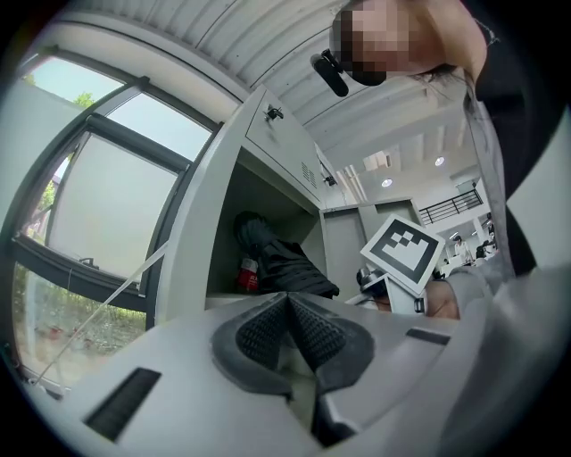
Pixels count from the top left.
farther from lens, the point at column 397, row 249 or the point at column 368, row 150: point at column 368, row 150
far object the point at column 403, row 212 vs the point at column 186, row 230: point at column 403, row 212
nearest pick (the point at column 218, row 179, the point at column 247, row 140): point at column 218, row 179
lens-to-point at column 292, row 172 distance (millimeters): 286
distance the point at column 247, row 140 to the point at column 292, row 172 (millimeters): 121
range the point at column 403, row 212 to the point at column 397, row 249 (millimeters): 268
straight-line distance the point at column 186, row 230 to the point at column 218, row 179 (millimeters): 68
